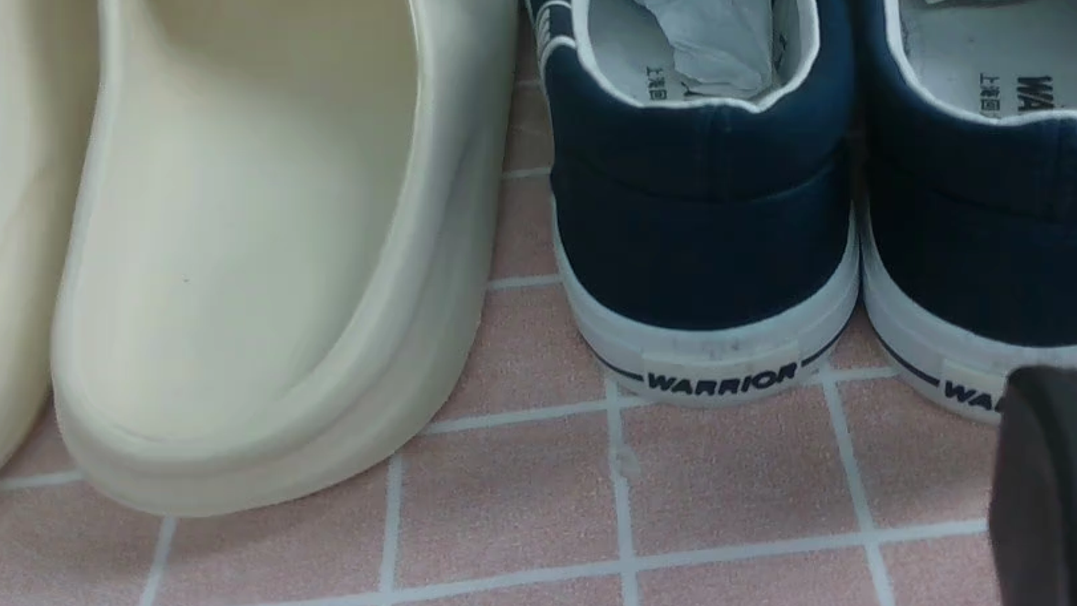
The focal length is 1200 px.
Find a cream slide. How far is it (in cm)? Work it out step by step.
Position in the image: (282, 254)
Opposite edges: (90, 144), (497, 187)
Span in pixels = √((497 - 90)² + (187 - 144)²) = 409 px
True span ≈ 9.9 cm
Distance = focal length × true span / span in pixels = 1200 × 9.9 / 409 = 29.0 cm
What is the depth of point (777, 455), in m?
0.257
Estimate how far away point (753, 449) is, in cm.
25.9
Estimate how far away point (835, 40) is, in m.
0.247
